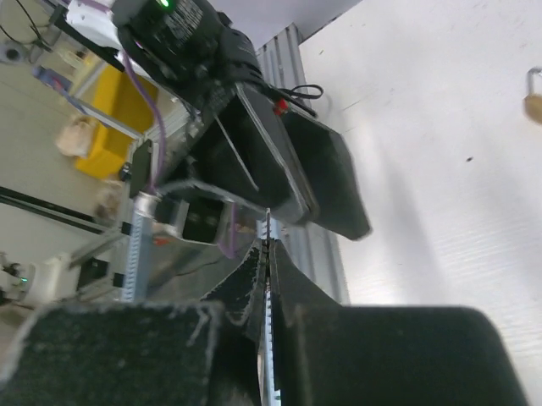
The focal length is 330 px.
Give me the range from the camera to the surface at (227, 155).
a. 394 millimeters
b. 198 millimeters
b.
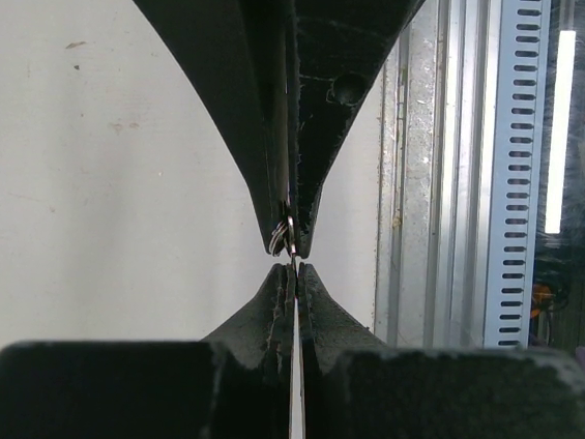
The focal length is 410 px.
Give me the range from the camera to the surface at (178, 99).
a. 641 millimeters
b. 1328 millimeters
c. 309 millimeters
c.
